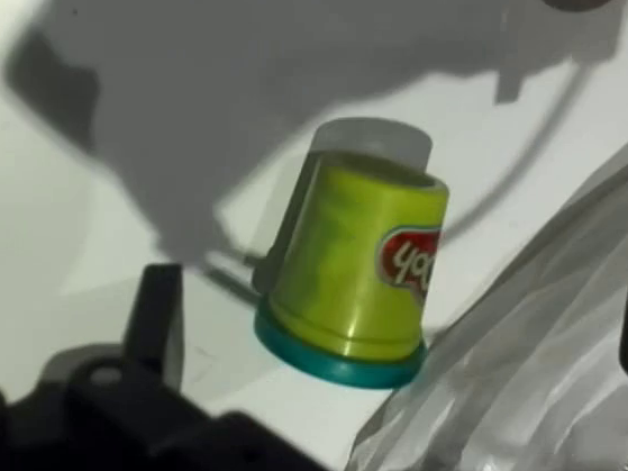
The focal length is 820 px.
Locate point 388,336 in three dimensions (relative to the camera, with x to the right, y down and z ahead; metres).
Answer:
(0.020, 0.027, 0.228)

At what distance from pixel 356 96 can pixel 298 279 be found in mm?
57

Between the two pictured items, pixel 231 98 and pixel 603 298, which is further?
pixel 603 298

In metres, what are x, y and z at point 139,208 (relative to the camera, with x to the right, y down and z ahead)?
(-0.050, -0.008, 0.234)

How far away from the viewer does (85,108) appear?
0.21 m

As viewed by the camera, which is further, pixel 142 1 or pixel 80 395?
pixel 142 1

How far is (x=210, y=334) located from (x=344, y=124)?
0.08m

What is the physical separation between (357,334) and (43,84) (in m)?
0.11

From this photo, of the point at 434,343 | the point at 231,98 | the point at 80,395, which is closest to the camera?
the point at 80,395

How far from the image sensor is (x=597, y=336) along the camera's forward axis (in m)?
0.25

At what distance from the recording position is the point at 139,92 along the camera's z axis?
0.22m

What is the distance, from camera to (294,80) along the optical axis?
0.752ft

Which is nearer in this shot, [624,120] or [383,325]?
[383,325]

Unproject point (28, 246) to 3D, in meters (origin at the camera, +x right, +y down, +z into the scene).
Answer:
(-0.081, 0.003, 0.230)

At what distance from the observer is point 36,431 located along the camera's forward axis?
0.11 meters

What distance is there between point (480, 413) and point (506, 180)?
75 millimetres

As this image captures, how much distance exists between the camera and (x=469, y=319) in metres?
0.29

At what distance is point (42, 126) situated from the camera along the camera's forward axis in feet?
0.70

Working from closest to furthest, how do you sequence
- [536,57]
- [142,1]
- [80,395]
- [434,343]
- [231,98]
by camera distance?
[80,395]
[142,1]
[231,98]
[536,57]
[434,343]

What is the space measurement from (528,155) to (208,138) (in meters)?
0.10

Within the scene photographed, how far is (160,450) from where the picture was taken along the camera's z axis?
0.09 metres

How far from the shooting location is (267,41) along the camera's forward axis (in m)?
0.22
